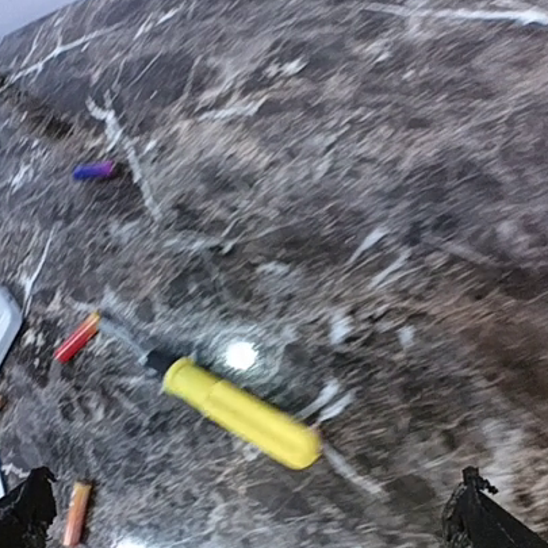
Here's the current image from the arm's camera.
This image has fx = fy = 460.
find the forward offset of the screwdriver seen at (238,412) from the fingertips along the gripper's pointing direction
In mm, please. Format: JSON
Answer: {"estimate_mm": 93}
